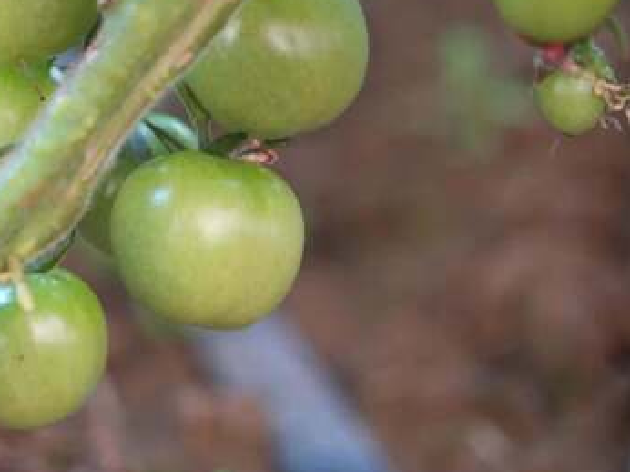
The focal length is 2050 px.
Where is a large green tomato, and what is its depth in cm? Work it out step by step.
Position in the image: (206, 239)
Opposite edges: (111, 215), (299, 263)
Span in the image = √((299 - 111)² + (263 - 215)²) = 194 px
Actual span ≈ 6.3 cm
Depth = focal length × actual span / span in the image = 2050 × 6.3 / 194 = 66.6 cm
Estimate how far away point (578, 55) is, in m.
0.701
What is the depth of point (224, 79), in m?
0.681
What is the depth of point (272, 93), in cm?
68.0
